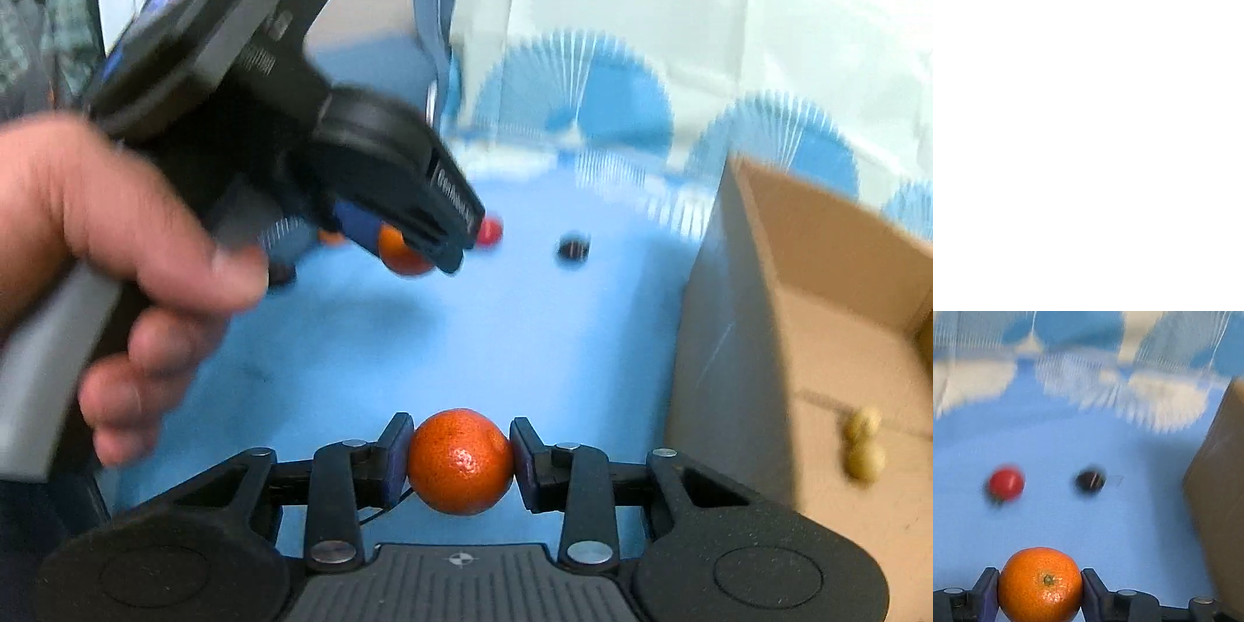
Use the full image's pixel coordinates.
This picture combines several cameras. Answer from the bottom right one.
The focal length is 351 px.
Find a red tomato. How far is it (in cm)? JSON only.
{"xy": [1006, 484], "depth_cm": 31.3}
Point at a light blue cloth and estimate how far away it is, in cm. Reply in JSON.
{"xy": [958, 470], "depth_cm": 34.1}
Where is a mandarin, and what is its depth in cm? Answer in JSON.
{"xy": [1040, 595], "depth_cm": 13.4}
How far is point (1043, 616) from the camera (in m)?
0.133
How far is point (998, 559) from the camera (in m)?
0.285
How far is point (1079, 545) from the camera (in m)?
0.305
